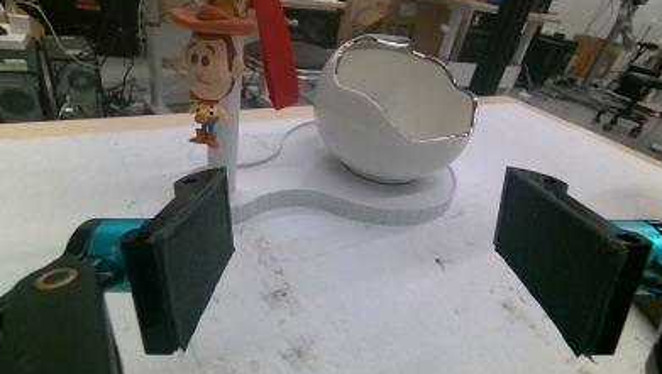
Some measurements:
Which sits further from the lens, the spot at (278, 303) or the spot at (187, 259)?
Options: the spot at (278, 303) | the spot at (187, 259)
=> the spot at (278, 303)
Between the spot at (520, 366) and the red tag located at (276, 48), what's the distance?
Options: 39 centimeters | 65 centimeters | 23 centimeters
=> 23 centimeters
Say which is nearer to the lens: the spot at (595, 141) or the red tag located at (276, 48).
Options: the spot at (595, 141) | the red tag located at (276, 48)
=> the red tag located at (276, 48)
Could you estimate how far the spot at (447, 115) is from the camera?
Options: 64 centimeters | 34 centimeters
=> 34 centimeters
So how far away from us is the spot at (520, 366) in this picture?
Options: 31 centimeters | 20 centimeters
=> 20 centimeters
